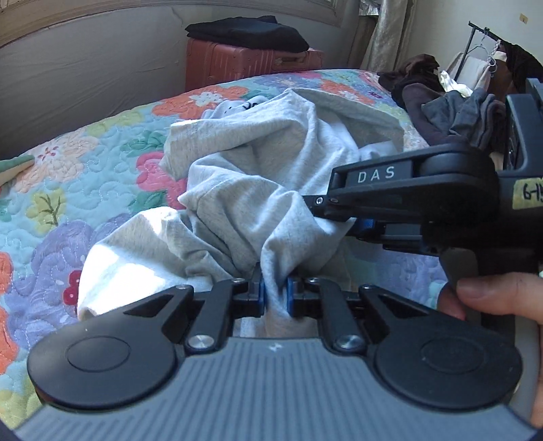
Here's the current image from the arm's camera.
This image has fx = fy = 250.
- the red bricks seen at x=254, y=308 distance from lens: not in frame
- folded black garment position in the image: x=247, y=32
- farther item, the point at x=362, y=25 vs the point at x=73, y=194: the point at x=362, y=25
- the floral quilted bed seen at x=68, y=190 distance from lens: 21.8cm
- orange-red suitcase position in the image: x=244, y=60
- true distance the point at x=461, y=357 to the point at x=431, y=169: 6.9cm
